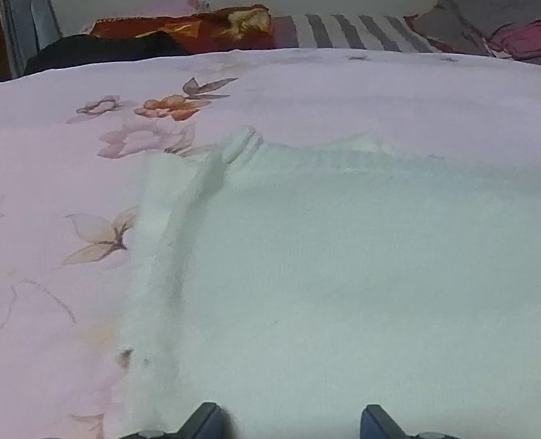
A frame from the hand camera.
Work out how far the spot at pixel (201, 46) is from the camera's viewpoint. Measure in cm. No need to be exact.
Looks like 114cm.
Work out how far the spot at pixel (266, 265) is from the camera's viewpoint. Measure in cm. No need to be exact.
About 22cm.
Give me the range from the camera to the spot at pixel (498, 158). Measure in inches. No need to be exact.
12in from the camera.
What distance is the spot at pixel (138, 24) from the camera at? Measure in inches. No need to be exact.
The camera is 54in from the spot at pixel (138, 24).
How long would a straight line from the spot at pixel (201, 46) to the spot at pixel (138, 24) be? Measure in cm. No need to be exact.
About 38cm apart.
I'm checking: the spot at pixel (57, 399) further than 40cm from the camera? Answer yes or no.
no
